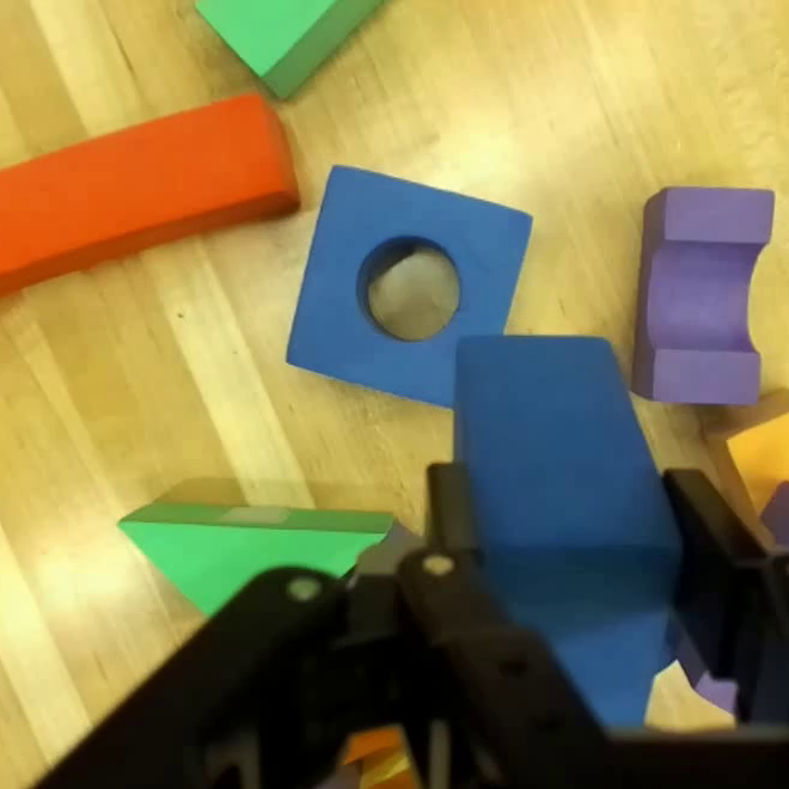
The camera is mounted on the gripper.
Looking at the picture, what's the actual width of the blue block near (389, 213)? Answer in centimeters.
~7.4 cm
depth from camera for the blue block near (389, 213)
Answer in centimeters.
~31.3 cm
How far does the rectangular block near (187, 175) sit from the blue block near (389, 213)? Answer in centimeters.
~7.5 cm
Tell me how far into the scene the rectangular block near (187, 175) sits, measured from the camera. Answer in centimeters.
~31.7 cm
